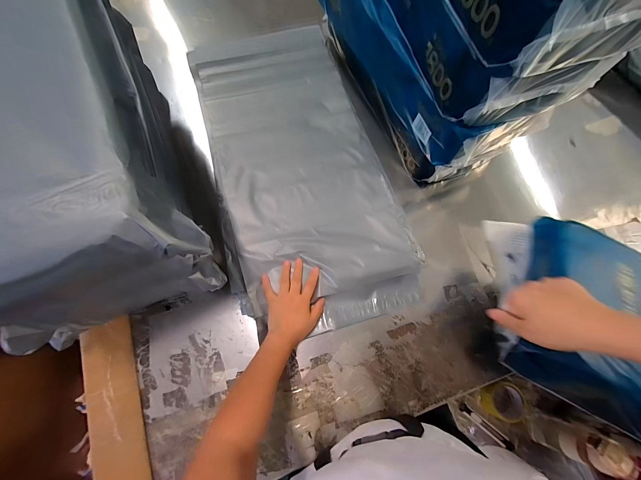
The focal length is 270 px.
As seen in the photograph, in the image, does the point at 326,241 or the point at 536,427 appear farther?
the point at 536,427

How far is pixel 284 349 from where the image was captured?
0.464 metres

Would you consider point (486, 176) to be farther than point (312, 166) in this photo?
Yes

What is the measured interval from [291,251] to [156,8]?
31.99 inches

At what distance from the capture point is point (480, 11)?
33.9cm

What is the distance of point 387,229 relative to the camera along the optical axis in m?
0.593

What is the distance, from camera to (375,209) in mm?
607

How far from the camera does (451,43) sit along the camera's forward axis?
39.3 cm

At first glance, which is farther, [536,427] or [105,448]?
[536,427]

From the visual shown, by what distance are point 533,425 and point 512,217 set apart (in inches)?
45.40

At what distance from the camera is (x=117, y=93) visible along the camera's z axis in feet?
1.118

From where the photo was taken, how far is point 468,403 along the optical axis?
0.778 metres

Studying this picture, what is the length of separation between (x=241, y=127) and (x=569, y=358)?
0.722 meters

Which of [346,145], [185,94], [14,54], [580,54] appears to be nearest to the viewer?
[580,54]

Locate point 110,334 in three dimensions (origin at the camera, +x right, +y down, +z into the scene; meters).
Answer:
(-0.405, 0.182, 0.528)

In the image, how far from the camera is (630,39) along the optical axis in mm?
337

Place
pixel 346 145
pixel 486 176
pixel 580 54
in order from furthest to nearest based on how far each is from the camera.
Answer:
pixel 486 176
pixel 346 145
pixel 580 54

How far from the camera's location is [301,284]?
0.555 m

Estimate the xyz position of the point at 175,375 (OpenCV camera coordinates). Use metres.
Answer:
(-0.270, 0.253, 0.510)

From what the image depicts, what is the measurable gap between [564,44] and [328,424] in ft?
2.100

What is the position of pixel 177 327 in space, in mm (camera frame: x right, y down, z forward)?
(-282, 172, 539)

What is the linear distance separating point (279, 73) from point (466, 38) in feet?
1.586

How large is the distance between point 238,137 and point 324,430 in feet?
2.110
